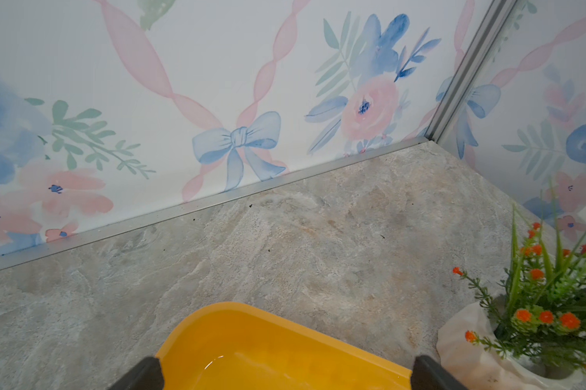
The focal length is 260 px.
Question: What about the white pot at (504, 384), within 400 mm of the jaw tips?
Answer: yep

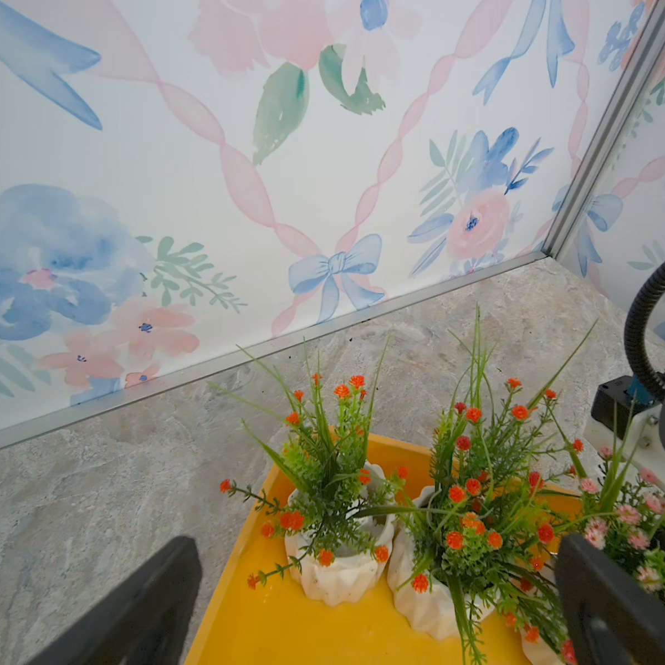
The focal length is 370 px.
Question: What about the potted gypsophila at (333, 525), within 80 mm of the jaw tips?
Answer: nope

